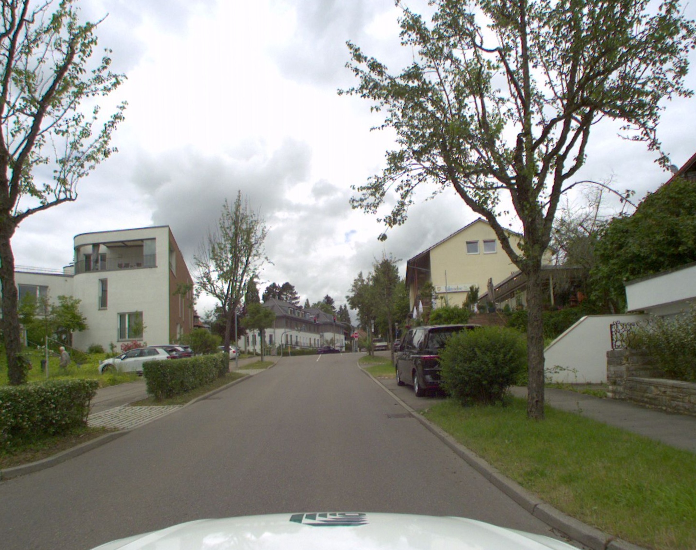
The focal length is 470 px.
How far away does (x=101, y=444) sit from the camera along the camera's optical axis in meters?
7.17

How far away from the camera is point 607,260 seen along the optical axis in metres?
19.2

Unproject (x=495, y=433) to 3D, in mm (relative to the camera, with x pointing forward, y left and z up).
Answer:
(6357, -2027, -2180)

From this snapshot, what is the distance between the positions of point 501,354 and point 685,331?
3.37 meters

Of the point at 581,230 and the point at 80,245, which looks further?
the point at 80,245

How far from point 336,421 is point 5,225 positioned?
6231 mm

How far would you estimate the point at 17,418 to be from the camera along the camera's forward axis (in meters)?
6.10

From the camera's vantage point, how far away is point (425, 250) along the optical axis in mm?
41302

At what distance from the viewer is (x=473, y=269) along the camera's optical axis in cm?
4084

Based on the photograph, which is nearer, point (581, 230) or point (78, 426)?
point (78, 426)

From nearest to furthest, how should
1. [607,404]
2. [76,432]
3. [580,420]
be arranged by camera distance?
[580,420], [76,432], [607,404]

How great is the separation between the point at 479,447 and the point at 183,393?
10959mm

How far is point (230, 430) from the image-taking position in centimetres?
816

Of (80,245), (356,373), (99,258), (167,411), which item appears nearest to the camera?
(167,411)

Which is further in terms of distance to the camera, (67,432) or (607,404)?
(607,404)

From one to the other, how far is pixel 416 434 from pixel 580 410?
2934mm

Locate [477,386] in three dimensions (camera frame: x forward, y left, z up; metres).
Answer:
(8.98, -2.47, -2.16)

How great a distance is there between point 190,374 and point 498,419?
11.0m

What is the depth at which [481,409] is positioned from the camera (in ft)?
26.9

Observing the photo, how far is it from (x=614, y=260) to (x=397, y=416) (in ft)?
40.5

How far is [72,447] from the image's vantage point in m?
6.55

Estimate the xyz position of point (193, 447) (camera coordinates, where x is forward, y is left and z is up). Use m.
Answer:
(6.81, 2.41, -2.63)

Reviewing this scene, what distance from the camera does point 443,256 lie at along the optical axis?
4133 cm
